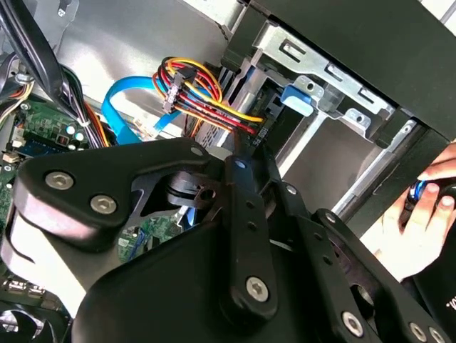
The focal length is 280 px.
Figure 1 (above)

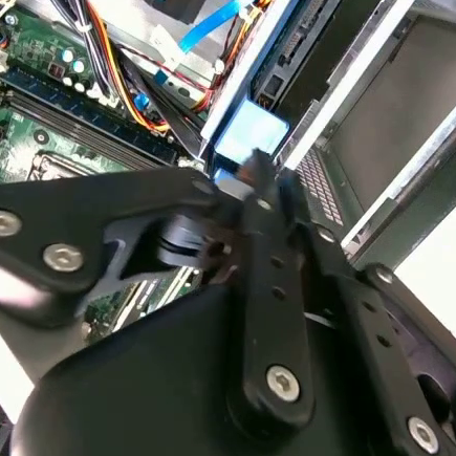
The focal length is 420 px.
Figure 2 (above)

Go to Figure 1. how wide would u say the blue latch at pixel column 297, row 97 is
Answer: about 10 mm
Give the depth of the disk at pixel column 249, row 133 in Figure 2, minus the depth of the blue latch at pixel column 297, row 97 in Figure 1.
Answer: 36 mm
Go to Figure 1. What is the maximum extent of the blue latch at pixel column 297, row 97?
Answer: about 18 mm
